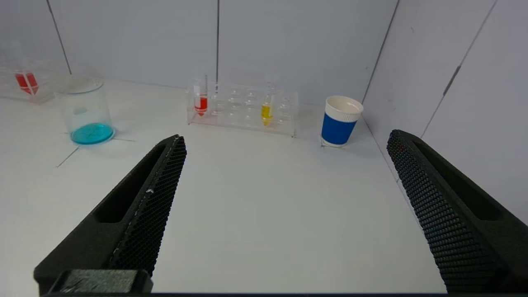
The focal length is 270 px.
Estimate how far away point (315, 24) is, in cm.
62.4
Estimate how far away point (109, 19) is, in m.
0.636
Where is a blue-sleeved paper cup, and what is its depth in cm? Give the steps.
Position in the image: (343, 108)
Opposite edges: (338, 147), (345, 97)
Span in the image = √((345 − 338)² + (147 − 97)²) = 50 px
Actual span ≈ 10.8 cm
Distance from the camera = focal length × actual span / span in the image = 270 × 10.8 / 50 = 58.3 cm
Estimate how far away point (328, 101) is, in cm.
55.5
